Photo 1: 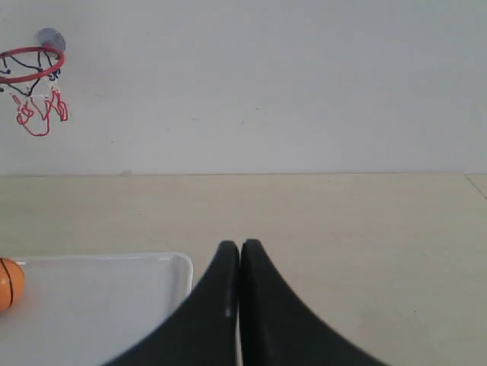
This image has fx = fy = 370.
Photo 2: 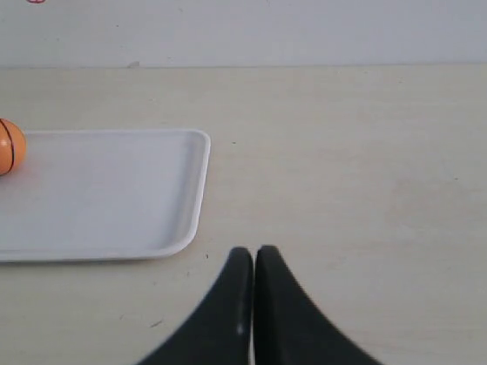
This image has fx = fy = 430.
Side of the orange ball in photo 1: left.
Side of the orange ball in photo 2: left.
